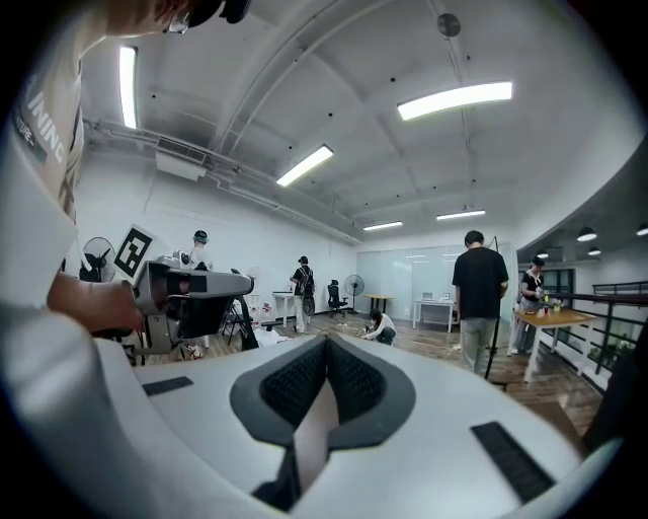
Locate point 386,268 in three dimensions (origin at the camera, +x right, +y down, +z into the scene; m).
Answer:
(1.986, 0.269, 5.068)

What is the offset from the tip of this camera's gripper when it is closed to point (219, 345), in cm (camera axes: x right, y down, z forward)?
(-168.4, 126.2, 179.4)

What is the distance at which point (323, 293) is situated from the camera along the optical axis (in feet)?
15.46

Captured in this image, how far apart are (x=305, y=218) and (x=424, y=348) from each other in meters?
3.86

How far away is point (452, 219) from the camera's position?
3865 mm

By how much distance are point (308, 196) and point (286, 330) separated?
9.751ft

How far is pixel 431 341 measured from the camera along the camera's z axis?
2.55m

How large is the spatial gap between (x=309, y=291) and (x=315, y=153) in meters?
2.56

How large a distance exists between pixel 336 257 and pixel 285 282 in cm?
209.1

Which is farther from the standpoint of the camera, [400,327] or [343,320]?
[343,320]

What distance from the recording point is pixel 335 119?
1939 millimetres

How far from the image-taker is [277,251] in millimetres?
3674

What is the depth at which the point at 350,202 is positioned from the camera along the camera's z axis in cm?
460.0

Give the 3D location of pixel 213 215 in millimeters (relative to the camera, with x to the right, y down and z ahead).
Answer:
(-2319, -904, 2595)

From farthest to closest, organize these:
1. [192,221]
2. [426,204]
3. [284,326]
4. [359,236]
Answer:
[359,236] → [426,204] → [284,326] → [192,221]

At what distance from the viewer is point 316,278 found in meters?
4.54

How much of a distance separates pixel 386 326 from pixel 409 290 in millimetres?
2554

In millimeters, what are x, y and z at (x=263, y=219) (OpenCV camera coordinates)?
(-1541, -974, 3430)

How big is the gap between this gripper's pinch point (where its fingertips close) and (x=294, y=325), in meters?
3.69

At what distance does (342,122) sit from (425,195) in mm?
2871

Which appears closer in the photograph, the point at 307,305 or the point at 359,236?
the point at 307,305

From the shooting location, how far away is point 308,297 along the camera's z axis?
3.22 meters

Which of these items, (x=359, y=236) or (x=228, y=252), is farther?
(x=359, y=236)

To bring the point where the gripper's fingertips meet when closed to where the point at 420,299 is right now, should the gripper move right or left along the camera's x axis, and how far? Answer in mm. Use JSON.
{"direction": "right", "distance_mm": 2448}

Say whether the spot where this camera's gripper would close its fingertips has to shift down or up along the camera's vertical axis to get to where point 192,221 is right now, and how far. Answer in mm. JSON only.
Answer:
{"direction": "up", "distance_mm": 788}

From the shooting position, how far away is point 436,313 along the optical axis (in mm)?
3762

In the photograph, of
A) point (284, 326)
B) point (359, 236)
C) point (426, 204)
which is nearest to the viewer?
point (284, 326)
